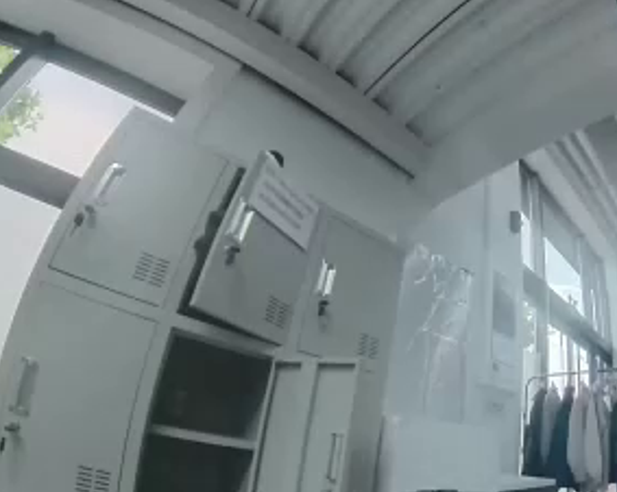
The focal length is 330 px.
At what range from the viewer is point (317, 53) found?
1.782 meters

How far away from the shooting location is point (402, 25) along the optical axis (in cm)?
147.5

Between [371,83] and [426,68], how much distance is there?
317 mm

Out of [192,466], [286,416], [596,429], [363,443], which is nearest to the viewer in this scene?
[286,416]

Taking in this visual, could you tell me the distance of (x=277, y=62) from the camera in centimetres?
166.8

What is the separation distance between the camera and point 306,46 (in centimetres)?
176.6

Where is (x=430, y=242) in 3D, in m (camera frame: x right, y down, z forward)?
(0.713, -0.038, 1.892)

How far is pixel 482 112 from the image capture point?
5.376 ft

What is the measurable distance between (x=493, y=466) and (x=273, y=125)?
178.7 centimetres

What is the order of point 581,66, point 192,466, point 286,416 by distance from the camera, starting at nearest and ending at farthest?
point 286,416 → point 192,466 → point 581,66

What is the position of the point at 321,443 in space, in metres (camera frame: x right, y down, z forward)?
(0.005, 0.388, 0.594)

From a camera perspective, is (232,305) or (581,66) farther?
(581,66)

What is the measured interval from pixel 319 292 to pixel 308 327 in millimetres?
104

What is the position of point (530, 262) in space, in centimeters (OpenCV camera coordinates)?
(234.4, 8.4, 300.5)

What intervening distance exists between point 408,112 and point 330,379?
1701 millimetres

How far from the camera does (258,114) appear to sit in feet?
5.500

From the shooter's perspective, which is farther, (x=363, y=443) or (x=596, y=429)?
(x=596, y=429)

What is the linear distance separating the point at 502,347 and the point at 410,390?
1319 millimetres

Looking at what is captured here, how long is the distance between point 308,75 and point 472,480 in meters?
1.971

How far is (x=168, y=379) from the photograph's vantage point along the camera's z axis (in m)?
0.981

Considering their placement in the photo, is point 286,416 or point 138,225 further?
point 138,225

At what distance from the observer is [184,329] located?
2.437 feet

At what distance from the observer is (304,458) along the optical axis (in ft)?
1.977
